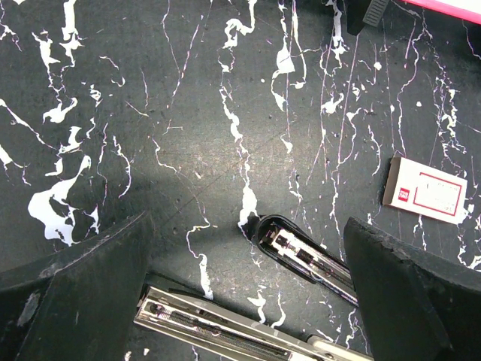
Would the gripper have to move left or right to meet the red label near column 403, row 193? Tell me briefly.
Right, as far as I can tell.

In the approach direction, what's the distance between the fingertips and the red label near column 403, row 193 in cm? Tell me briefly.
Around 7.4 cm forward.

